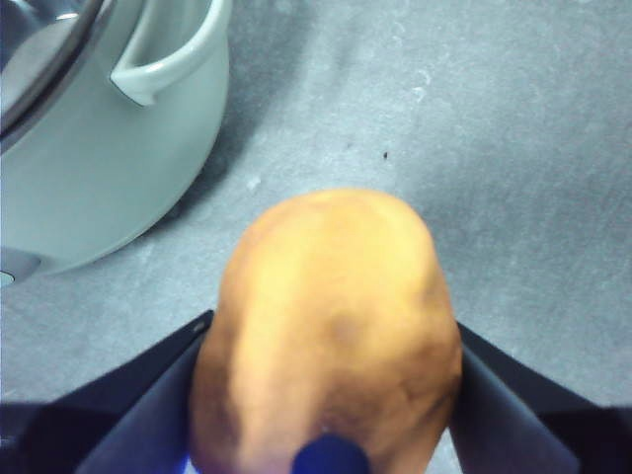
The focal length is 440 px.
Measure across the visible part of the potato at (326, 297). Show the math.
Physical size: about 5.1 cm
Edges: (326, 190), (326, 431)
Apparent size = 431 - 190 = 241 px
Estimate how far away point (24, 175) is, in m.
0.174
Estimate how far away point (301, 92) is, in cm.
30.0
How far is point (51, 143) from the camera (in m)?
0.172
